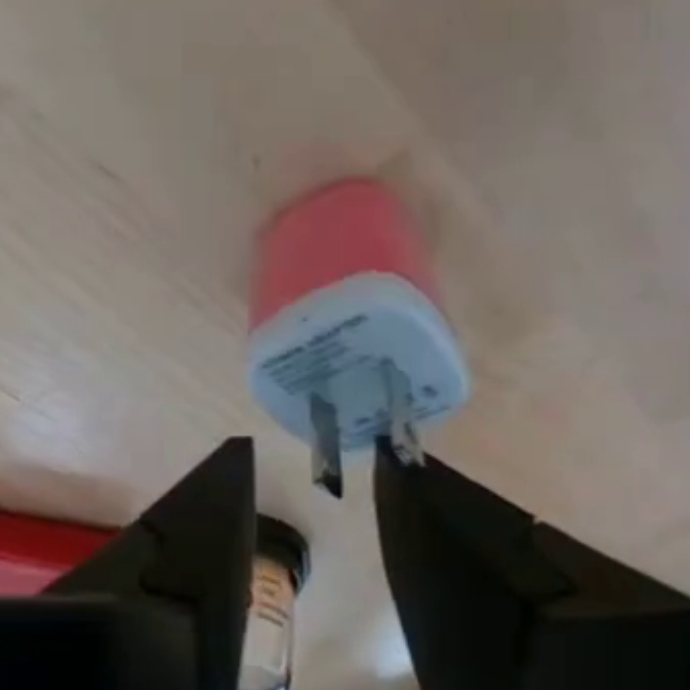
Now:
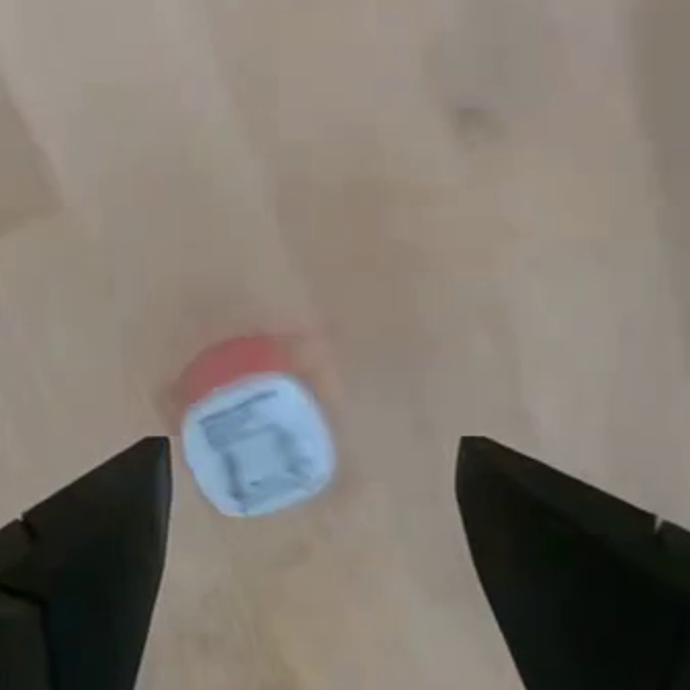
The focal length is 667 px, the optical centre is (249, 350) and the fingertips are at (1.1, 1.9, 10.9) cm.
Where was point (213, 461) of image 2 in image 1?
[294, 404]
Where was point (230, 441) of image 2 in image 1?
[311, 381]
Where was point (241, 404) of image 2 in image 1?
[317, 337]
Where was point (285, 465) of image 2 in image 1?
[394, 399]
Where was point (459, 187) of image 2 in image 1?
out of view
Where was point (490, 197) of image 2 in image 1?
out of view
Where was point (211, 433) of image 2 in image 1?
[283, 375]
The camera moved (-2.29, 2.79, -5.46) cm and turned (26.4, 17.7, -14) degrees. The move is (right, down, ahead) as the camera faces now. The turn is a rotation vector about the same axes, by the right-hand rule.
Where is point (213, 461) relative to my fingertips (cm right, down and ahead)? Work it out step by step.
Match in image 1: (294, 404)
Lens distortion: small
Corrected for the turn = (294, 404) rotated by (-26.4, -17.7, 14) degrees = (11, 742)
Disparity in y = 742 - 461 = 281 px
Pixels from centre = 742 - 350 = 392 px
Depth = (focal length * move down - pixels from centre * move ahead) / disparity = (667 * 2.79 - 392 * (-5.46)) / 281 = (1860.93 - (-2140.32)) / 281 = 4001.25 / 281 = 14.2 cm
Right of the camera = (x - centre x) * depth / focal length = (213 - 249) * 14.2 / 667 = -0.8 cm
Down from the camera = (y - centre y) * depth / focal length = (461 - 350) * 14.2 / 667 = 2.4 cm
Offset = (right, down, depth) - fingertips = (-0.8, 2.4, 14.2) - (1.1, 1.9, 10.9) = (-1.9, 0.5, 3.3) cm
Is that point where the fingertips would close? no
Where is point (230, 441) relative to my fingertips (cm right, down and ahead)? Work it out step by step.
Match in image 1: (311, 381)
Lens distortion: small
Corrected for the turn = (311, 381) rotated by (-26.4, -17.7, 14) degrees = (40, 714)
Disparity in y = 714 - 441 = 273 px
Pixels from centre = 714 - 350 = 364 px
Depth = (focal length * move down - pixels from centre * move ahead) / disparity = (667 * 2.79 - 364 * (-5.46)) / 273 = (1860.93 - (-1987.44)) / 273 = 3848.37 / 273 = 14.1 cm
Right of the camera = (x - centre x) * depth / focal length = (230 - 249) * 14.1 / 667 = -0.4 cm
Down from the camera = (y - centre y) * depth / focal length = (441 - 350) * 14.1 / 667 = 1.9 cm
Offset = (right, down, depth) - fingertips = (-0.4, 1.9, 14.1) - (1.1, 1.9, 10.9) = (-1.5, 0.0, 3.2) cm
Is that point where the fingertips would close? no
